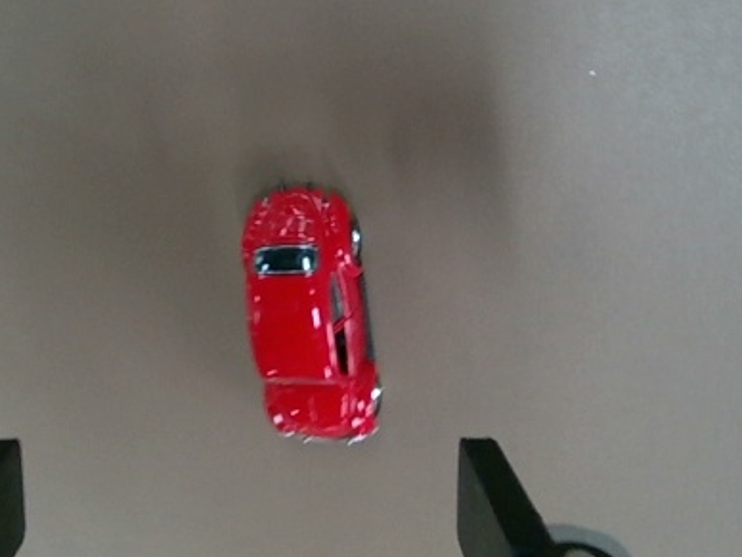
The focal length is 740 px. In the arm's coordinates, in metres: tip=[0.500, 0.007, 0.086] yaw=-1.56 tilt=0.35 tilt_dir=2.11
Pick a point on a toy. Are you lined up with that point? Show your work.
Toy: at (308, 339)
Where the gripper would land: (320, 322)
Error right in the image ~ -0.003 m
Error up in the image ~ -0.006 m
Image right, in the arm's axes = (cos(yaw), sin(yaw)) = (cos(-1.56), sin(-1.56)) = (0.011, -1.000)
Image up, in the arm's axes = (-sin(yaw), cos(yaw)) = (1.000, 0.011)
Move = error right * image right + error up * image up = -0.003 * (0.011, -1.000) + (-0.006) * (1.000, 0.011) = (-0.006, 0.003) m
Target = tip + move = (0.500, 0.007) + (-0.006, 0.003) = (0.494, 0.010) m
Length of the move = sqrt((-0.006)**2 + 0.003**2) = 0.007 m
Lined up (within 0.02 m)? 0.007 < 0.02, so yes
